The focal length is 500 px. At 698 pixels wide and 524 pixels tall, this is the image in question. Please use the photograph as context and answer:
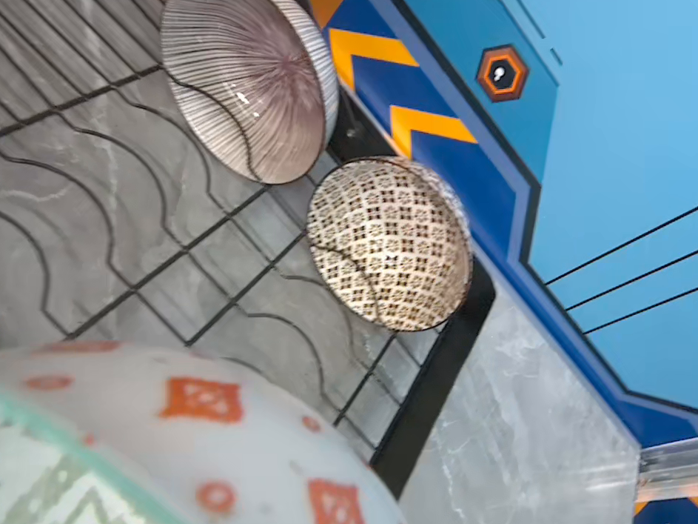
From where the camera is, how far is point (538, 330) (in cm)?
49.6

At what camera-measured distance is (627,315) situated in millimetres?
472

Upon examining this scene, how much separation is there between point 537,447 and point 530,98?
0.953 ft

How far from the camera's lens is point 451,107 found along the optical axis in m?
0.459

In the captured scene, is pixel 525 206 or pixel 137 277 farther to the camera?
pixel 525 206

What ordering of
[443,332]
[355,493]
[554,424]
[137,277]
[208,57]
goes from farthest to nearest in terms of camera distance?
[554,424], [443,332], [208,57], [137,277], [355,493]

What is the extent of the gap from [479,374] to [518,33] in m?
0.268

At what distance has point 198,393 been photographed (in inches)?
2.74

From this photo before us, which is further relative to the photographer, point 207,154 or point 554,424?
point 554,424

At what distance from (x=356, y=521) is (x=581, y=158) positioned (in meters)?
0.425

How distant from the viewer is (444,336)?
0.380 meters

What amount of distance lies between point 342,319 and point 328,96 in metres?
0.144

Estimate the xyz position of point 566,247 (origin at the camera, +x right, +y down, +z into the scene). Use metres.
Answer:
(0.218, -0.014, 0.470)

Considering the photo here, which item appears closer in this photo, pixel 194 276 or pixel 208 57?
pixel 194 276

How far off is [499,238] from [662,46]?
22.0cm

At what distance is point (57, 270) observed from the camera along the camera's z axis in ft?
0.929

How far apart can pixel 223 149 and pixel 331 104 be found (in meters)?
0.091

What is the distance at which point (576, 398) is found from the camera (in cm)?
48.6

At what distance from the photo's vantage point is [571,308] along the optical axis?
1.657 ft

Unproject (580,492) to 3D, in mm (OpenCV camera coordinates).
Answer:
(221, 207, 435)

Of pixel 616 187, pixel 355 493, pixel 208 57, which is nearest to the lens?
pixel 355 493

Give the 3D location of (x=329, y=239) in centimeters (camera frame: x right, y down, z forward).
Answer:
(-1.1, -1.4, 35.8)

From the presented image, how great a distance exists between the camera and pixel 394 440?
31.2 cm
